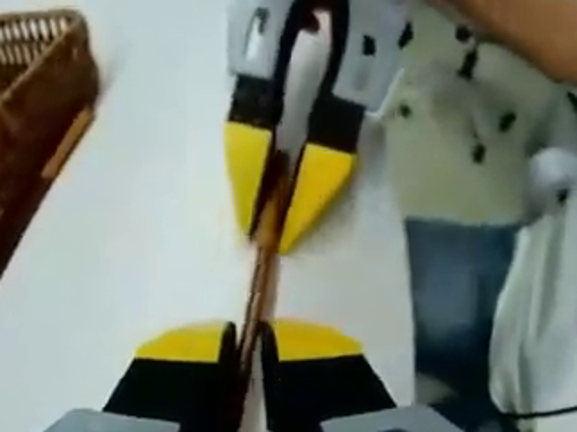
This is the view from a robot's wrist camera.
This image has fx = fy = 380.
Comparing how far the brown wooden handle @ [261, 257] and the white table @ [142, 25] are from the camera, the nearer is the brown wooden handle.
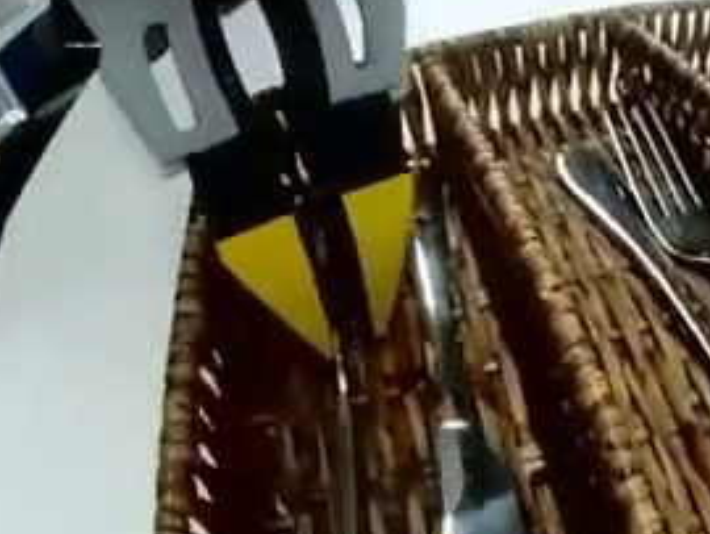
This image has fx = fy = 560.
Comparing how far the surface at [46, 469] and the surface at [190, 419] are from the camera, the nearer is the surface at [190, 419].
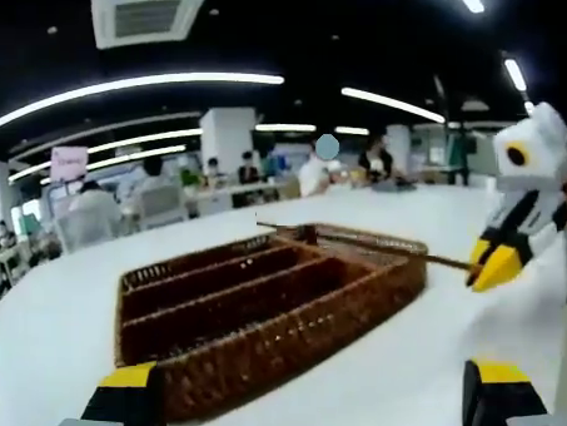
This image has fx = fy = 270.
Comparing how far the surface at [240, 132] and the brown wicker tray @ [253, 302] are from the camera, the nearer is the brown wicker tray @ [253, 302].
